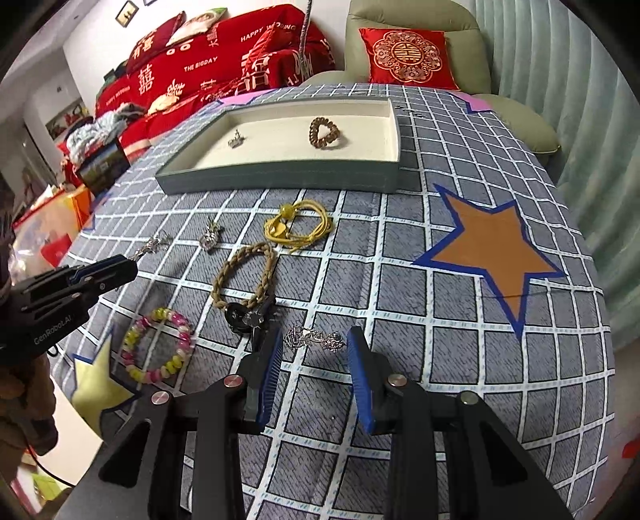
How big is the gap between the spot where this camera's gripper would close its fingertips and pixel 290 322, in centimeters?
3.5

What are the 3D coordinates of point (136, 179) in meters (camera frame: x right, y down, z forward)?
(-0.327, -0.175, 0.345)

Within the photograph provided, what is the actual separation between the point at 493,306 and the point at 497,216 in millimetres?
103

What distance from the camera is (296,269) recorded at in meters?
0.183

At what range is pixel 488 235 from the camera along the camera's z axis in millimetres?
175

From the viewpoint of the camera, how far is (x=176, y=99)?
1.272 meters

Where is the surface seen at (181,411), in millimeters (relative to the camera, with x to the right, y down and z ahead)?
(-41, 43, 60)

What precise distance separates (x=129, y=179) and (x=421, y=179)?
49.8cm

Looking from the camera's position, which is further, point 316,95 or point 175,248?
point 316,95

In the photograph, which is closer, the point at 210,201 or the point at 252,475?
the point at 252,475

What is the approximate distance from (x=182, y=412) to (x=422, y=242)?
0.188 meters

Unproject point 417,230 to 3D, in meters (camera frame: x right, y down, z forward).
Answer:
(0.085, -0.035, 0.187)

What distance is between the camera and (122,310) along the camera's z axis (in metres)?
0.186

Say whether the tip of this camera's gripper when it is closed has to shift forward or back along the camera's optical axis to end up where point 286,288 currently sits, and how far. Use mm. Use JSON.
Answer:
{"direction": "forward", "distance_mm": 46}

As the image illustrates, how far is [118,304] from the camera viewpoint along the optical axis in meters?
0.191

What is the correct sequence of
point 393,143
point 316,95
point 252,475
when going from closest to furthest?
point 252,475, point 393,143, point 316,95

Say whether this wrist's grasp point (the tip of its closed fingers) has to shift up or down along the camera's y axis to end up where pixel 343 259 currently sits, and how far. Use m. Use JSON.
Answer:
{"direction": "up", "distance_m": 0.047}

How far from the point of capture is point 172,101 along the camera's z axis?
4.058 ft

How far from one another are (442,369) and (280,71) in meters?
1.104

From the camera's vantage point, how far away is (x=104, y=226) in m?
0.282

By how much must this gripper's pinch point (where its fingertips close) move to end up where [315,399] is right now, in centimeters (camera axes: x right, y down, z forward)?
(0.0, 3.6, 0.1)

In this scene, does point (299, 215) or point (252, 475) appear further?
point (299, 215)

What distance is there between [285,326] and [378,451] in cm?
9.9

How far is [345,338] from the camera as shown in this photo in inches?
5.85

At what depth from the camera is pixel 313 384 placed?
136 millimetres

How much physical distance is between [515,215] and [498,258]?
77 millimetres

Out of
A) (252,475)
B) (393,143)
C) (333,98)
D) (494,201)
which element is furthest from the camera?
(333,98)
